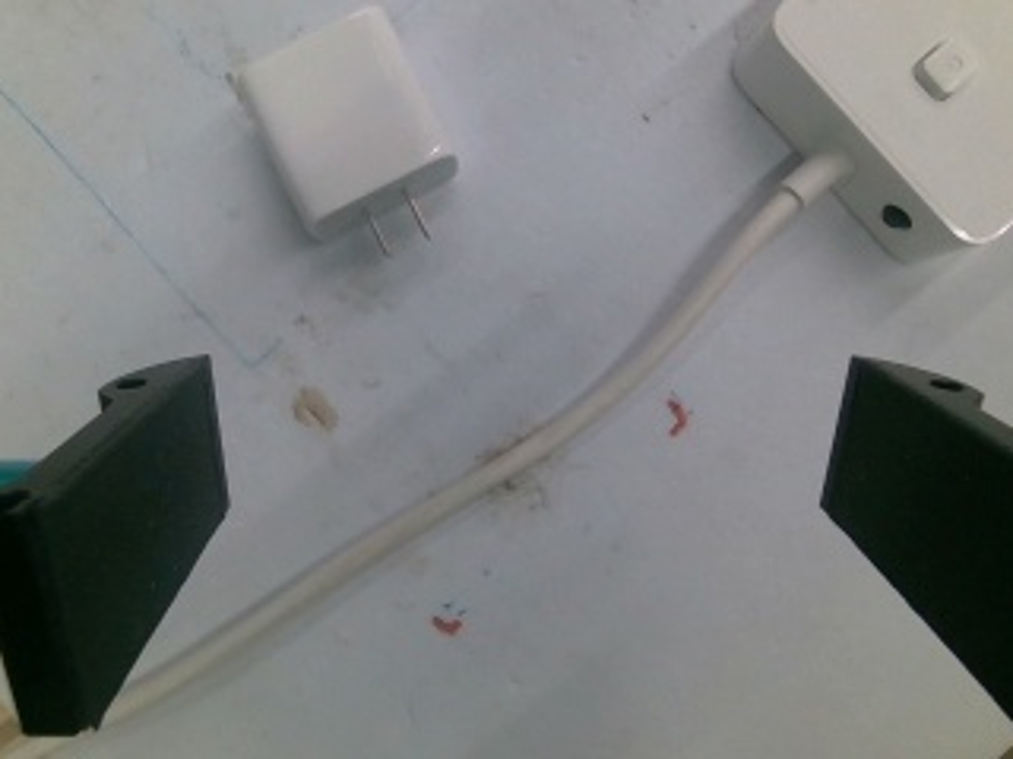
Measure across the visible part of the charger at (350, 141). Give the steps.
Physical span ≈ 4.6 cm
Edges: (279, 175), (428, 105)
Apparent span = √((428 - 279)² + (175 - 105)²) = 165 px
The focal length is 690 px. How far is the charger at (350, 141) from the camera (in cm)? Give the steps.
Distance from the camera = focal length · physical span / apparent span = 690 · 4.6 / 165 = 19.2 cm
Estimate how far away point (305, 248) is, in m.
0.218
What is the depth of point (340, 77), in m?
0.190
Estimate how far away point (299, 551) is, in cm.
21.8
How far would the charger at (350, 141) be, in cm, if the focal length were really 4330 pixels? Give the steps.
Distance from the camera = focal length · physical span / apparent span = 4330 · 4.6 / 165 = 120.7 cm
